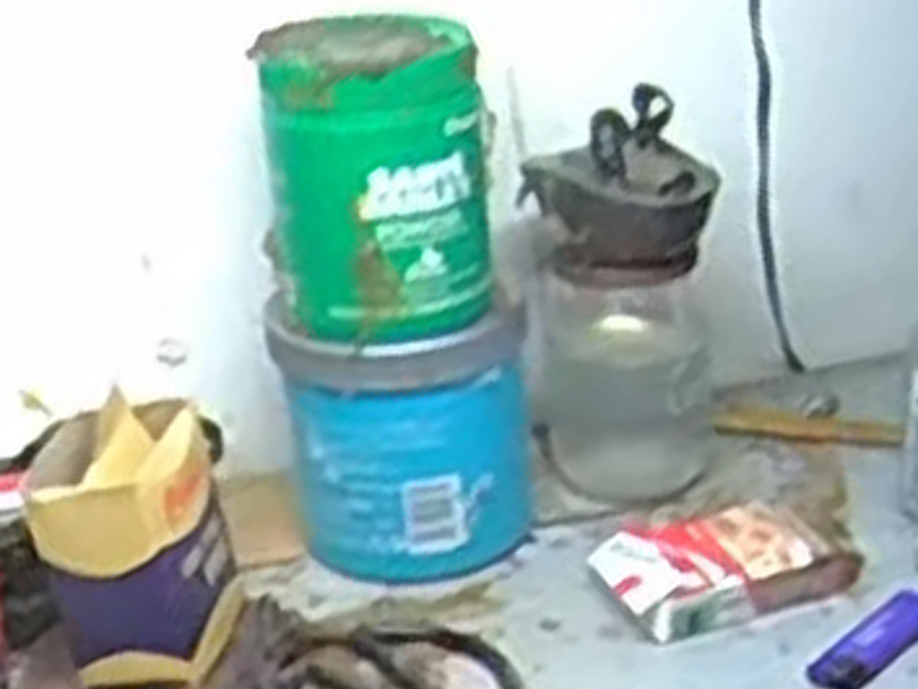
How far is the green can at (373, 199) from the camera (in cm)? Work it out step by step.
Opposite edges: (371, 13), (371, 344)
Actual size ≈ 14.9 cm
Size in the image = 344 − 13 = 331 px
Focal length ≈ 1880 px
Distance from the camera = focal length × actual size ÷ size in the image = 1880 × 14.9 ÷ 331 = 84.6 cm
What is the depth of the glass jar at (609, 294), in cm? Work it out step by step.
Opposite edges: (634, 86), (631, 505)
Actual size ≈ 21.1 cm
Size in the image = √((634 − 631)² + (505 − 86)²) = 419 px
Distance from the camera = focal length × actual size ÷ size in the image = 1880 × 21.1 ÷ 419 = 94.7 cm
